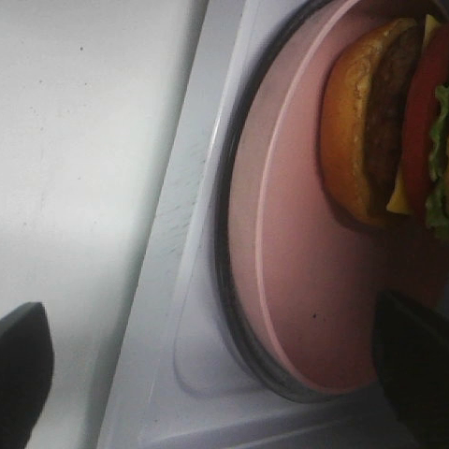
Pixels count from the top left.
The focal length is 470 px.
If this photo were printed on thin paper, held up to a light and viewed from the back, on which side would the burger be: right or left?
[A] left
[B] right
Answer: [A]
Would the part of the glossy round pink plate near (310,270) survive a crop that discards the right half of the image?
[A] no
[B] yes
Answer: [A]
